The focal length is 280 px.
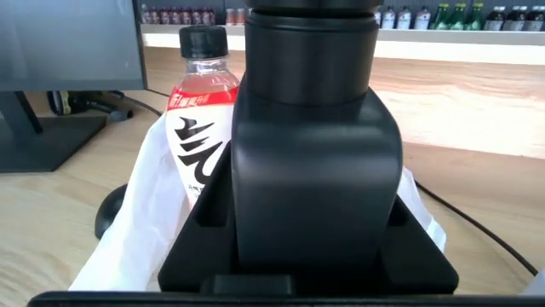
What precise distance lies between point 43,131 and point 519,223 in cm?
74.4

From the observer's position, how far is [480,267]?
0.876ft

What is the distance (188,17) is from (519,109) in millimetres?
1688

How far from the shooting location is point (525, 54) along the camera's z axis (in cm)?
30.0

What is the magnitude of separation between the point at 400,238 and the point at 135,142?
506 mm

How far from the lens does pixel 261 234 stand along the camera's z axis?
0.066 m

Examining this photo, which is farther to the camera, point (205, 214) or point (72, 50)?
point (72, 50)

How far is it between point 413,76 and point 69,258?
498 millimetres

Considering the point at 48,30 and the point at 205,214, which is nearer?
the point at 205,214

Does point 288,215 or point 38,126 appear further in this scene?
point 38,126

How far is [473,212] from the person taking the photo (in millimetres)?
336

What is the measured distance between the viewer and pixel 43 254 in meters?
0.298

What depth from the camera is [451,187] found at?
37.8 centimetres

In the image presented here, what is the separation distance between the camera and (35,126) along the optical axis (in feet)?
1.639

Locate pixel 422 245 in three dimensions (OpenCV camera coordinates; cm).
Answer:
(4.1, 2.5, 7.6)

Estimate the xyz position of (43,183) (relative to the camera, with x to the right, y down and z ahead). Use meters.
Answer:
(-0.333, 0.044, 0.407)

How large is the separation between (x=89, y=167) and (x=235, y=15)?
1.461 m

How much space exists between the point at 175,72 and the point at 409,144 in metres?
0.434

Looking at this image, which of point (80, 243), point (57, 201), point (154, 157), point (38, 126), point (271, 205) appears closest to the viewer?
point (271, 205)

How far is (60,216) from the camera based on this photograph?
0.347m

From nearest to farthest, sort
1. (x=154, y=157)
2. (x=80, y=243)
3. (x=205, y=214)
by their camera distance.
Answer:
(x=205, y=214)
(x=154, y=157)
(x=80, y=243)

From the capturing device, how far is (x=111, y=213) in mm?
306

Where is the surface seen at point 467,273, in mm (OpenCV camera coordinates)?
(182, 111, 261)
